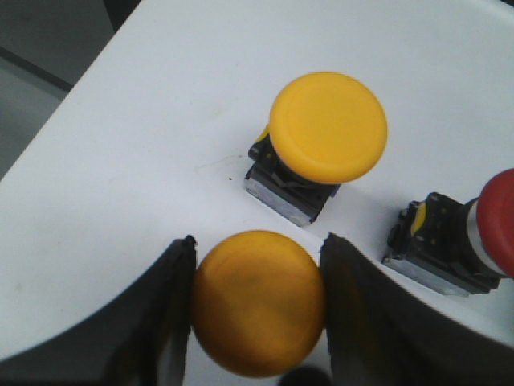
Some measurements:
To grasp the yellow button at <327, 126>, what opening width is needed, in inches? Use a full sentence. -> The estimated width of the yellow button at <327, 126> is 1.5 inches.
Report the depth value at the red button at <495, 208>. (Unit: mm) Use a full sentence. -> From the viewpoint of this photo, the red button at <495, 208> is 123 millimetres away.
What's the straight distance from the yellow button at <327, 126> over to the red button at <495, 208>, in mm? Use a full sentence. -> The straight-line distance between the yellow button at <327, 126> and the red button at <495, 208> is 57 millimetres.
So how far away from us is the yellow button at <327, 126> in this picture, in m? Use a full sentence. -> Measured from the camera, the yellow button at <327, 126> is 0.125 metres away.
